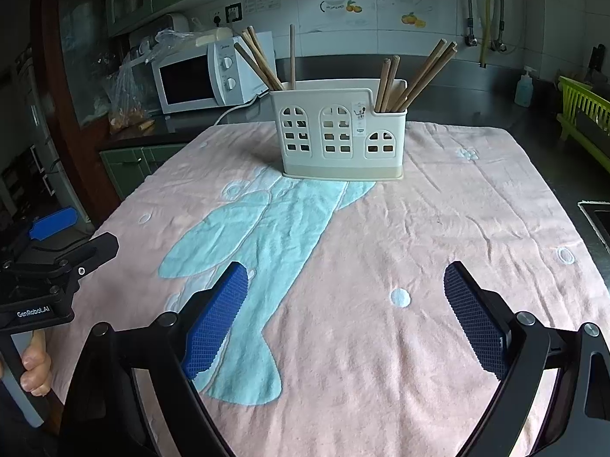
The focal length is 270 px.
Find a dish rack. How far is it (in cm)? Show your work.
Position in the image: (331, 135)
Edge pixels: (277, 129), (404, 129)
Apparent size = 404 - 277 = 127 px
Actual size ≈ 18.8 cm
Depth = focal length * actual size / apparent size = 270 * 18.8 / 127 = 40.0 cm
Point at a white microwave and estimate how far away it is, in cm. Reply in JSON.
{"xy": [206, 74], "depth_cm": 78.6}
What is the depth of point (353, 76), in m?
1.062
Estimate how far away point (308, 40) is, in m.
1.009
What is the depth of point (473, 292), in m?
0.086
